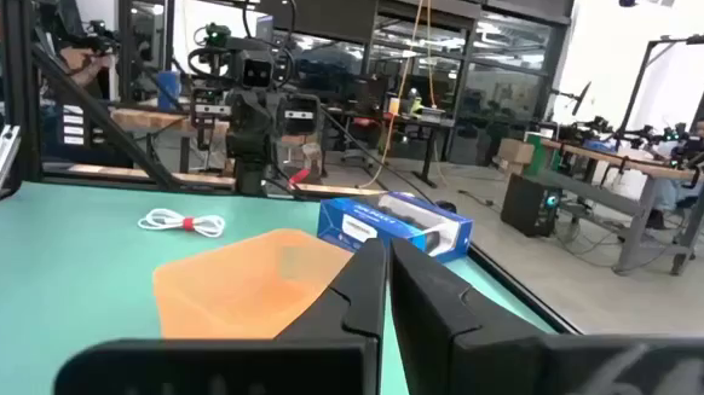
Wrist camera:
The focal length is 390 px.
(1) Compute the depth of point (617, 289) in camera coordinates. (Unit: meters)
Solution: 2.46 m
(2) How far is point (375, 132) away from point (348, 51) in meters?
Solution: 0.90 m
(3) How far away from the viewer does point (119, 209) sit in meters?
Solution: 0.63 m
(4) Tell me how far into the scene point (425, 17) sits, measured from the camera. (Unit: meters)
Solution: 4.24 m
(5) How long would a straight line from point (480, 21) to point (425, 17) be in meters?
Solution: 0.82 m
